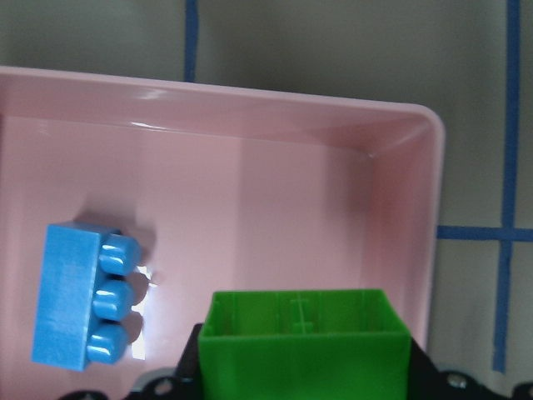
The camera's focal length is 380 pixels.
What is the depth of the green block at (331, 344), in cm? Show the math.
Actual span: about 6.7 cm
Edge pixels: (198, 344), (412, 344)
Span in the image = 412 - 198 = 214 px
Distance from the camera = focal length * actual span / span in the image = 380 * 6.7 / 214 = 11.9 cm
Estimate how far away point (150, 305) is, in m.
0.30
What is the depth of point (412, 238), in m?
0.22
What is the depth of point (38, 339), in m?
0.27
